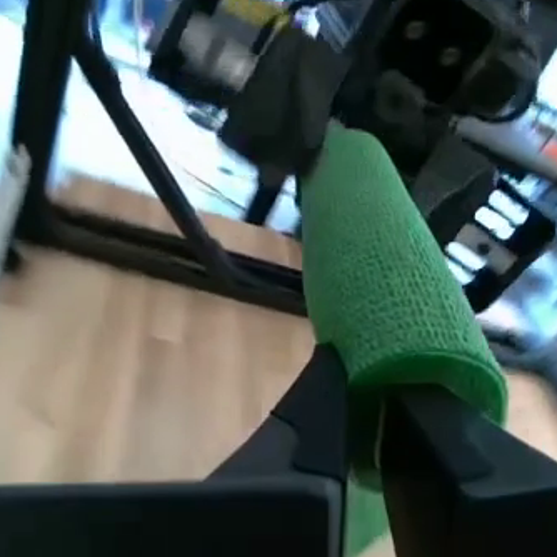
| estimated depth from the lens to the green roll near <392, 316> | 9.7 cm |
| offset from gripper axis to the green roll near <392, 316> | right by 0.4 cm, up by 1.5 cm |
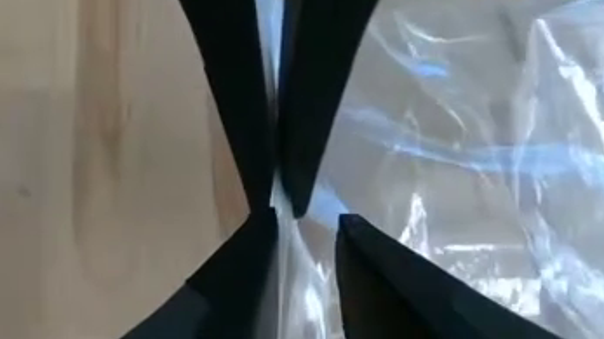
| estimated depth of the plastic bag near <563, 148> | 17.7 cm |
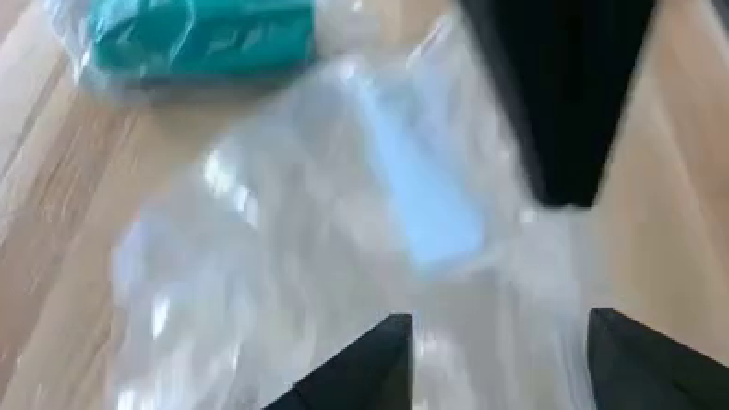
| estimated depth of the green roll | 26.8 cm |
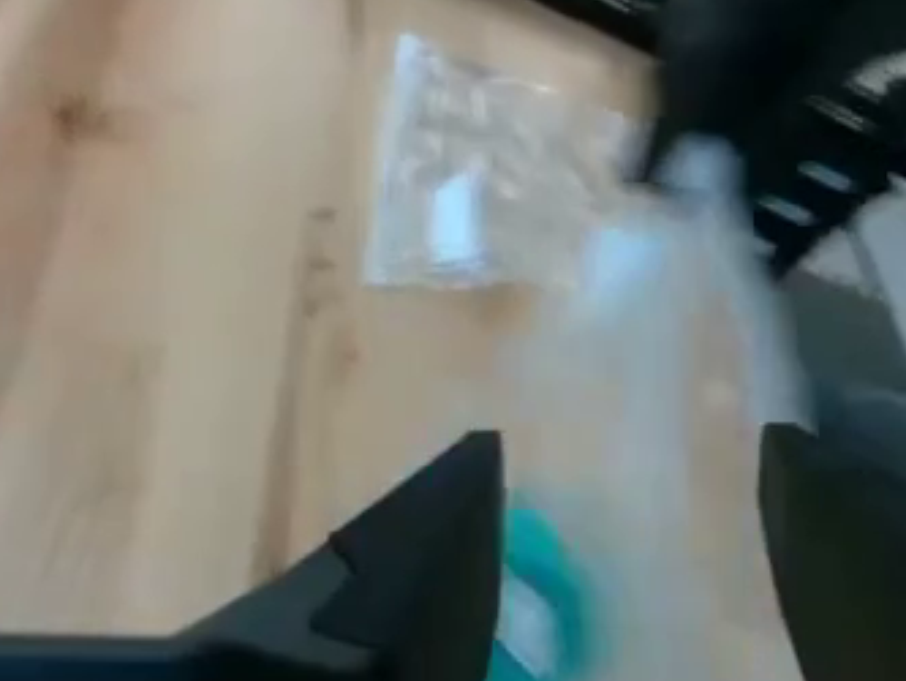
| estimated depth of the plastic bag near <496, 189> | 43.1 cm |
